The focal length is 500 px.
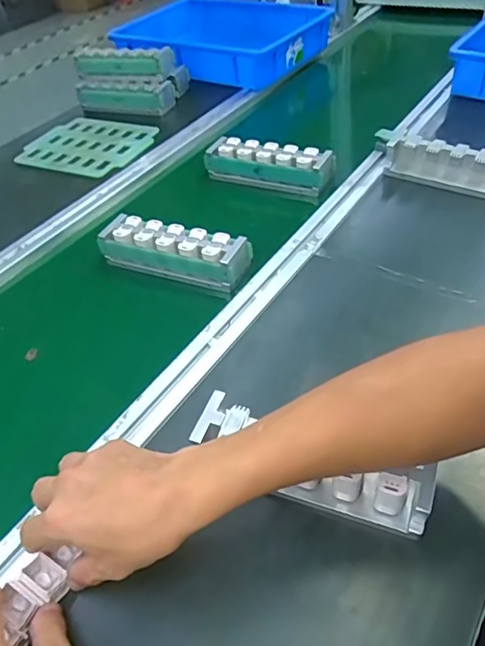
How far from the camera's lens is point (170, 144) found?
89.6 centimetres

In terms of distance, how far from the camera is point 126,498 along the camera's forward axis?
12.47 inches

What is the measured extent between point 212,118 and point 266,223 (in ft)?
0.845

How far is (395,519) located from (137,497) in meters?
0.196

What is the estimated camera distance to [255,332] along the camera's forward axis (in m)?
0.542

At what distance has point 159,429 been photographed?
0.477m

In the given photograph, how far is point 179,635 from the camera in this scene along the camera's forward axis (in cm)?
34.0

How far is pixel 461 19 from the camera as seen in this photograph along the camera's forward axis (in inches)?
50.85

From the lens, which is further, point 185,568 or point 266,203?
point 266,203

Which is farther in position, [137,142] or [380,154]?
[137,142]

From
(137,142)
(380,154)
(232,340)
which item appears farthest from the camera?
(137,142)

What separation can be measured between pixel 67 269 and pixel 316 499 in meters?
0.470

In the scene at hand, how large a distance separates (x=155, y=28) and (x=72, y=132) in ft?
1.935

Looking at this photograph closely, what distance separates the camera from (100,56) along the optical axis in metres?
1.021

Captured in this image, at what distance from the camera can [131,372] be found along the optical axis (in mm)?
743

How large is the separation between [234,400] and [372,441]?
0.201 m

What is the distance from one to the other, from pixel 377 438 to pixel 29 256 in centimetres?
58.4

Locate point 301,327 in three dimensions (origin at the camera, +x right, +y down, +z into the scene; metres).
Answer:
(0.065, 0.005, 0.547)

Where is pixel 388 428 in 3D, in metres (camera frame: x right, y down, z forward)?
(0.088, 0.064, 0.296)

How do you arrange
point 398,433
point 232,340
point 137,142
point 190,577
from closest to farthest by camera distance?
point 398,433, point 190,577, point 232,340, point 137,142

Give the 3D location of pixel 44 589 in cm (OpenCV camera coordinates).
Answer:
(-14.5, 19.5, 36.2)

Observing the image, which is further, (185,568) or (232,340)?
(232,340)

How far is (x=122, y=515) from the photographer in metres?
0.313
